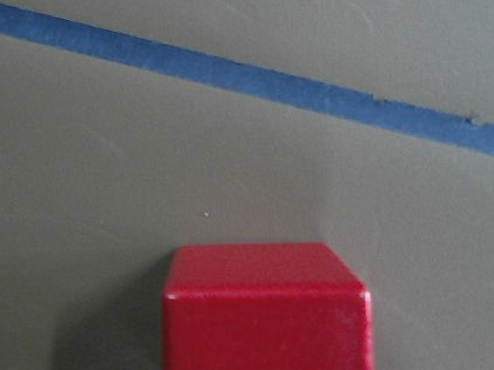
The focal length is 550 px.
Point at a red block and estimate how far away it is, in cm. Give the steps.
Pixel: (267, 318)
Edge pixels: (162, 313), (372, 313)
Span in pixels = 372 - 162 = 210 px
Actual span ≈ 4.9 cm
Depth = focal length · actual span / span in pixels = 550 · 4.9 / 210 = 12.8 cm
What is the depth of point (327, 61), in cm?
17.7
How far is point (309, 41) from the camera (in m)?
0.177
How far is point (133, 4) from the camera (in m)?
0.178
